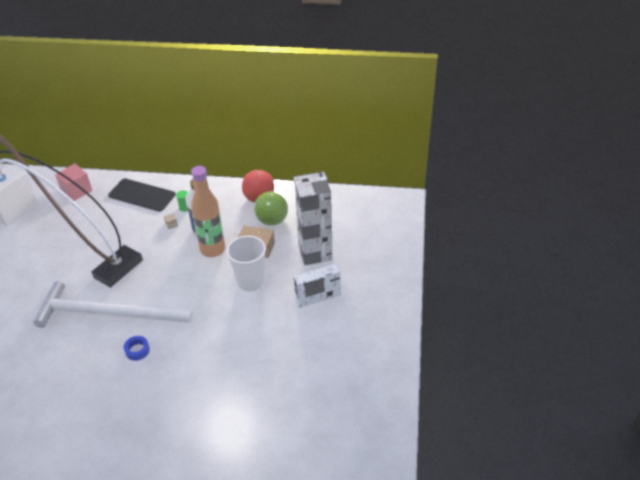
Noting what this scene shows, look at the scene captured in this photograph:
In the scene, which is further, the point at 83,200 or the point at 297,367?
the point at 83,200

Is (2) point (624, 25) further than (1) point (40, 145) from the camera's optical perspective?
Yes

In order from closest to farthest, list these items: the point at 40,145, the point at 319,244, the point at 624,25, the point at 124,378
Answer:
1. the point at 124,378
2. the point at 319,244
3. the point at 40,145
4. the point at 624,25

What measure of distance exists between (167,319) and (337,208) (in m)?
0.505

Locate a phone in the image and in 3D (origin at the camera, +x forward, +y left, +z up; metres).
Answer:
(142, 194), at (1.824, 0.444, 0.114)

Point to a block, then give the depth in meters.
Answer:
[76,177], 1.800 meters

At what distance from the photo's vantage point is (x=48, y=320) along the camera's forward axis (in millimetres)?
1541

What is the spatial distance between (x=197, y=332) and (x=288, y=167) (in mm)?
843

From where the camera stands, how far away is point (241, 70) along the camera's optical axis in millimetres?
2011

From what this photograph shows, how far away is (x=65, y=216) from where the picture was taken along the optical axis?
158.4cm

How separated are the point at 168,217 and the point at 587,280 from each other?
1.531m

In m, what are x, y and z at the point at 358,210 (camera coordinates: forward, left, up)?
(1.774, -0.094, 0.072)

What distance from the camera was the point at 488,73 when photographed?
349.4 cm

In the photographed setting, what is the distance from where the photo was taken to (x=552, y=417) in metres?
2.155

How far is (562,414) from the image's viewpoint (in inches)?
85.07

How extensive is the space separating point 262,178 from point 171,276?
0.324 m

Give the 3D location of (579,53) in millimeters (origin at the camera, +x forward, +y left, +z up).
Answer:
(3603, -1282, 922)

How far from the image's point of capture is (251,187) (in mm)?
1749

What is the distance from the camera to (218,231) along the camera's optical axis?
5.351 feet
